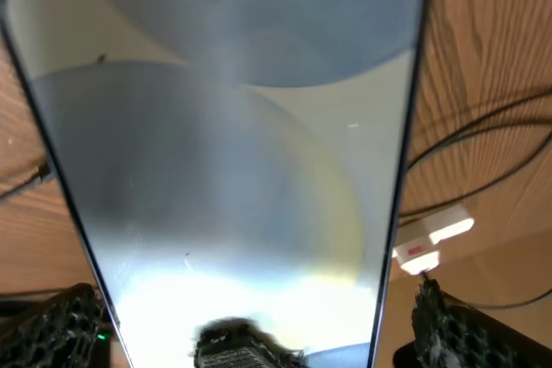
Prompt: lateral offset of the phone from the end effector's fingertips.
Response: Left: 0.7 cm.

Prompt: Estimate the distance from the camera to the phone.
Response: 6.5 cm.

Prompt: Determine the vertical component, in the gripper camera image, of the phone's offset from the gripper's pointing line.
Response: Up: 5.7 cm.

